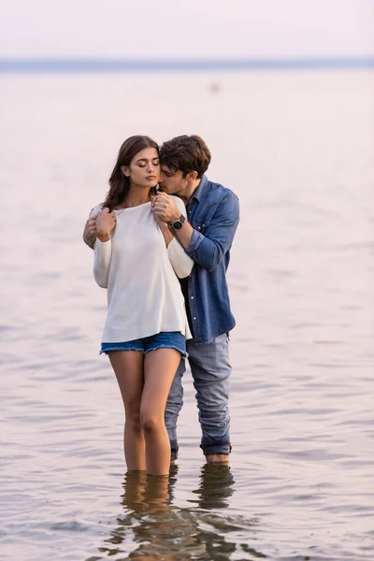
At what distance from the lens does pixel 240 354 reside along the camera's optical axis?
18.4 meters

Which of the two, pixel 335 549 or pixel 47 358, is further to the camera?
pixel 47 358

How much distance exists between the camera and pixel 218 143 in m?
59.6

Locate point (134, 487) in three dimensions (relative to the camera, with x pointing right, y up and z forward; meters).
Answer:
(-0.29, -1.12, 12.06)

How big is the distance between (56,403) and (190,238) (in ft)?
15.9

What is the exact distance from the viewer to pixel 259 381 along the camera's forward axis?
16851 millimetres

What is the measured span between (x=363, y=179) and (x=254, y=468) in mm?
33589

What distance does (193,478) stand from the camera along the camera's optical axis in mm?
12649

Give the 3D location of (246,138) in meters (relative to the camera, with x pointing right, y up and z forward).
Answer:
(1.70, 4.06, 63.94)

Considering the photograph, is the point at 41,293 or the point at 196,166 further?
the point at 41,293

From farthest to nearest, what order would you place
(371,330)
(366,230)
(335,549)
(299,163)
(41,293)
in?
1. (299,163)
2. (366,230)
3. (41,293)
4. (371,330)
5. (335,549)

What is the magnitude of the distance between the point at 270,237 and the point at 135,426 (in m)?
19.4

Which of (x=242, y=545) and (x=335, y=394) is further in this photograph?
(x=335, y=394)

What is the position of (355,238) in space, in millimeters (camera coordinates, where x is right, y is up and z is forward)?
(2331, 575, 30806)

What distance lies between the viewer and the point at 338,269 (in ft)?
84.8

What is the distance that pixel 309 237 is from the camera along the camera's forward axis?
101ft

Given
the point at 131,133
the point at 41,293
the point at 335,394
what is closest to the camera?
the point at 335,394

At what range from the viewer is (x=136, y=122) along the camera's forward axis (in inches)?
2724

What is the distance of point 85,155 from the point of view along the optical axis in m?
56.0

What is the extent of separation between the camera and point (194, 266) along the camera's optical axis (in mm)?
11627

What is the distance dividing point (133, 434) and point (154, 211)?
127cm

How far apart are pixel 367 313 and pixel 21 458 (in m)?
8.23

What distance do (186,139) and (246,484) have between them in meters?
2.11
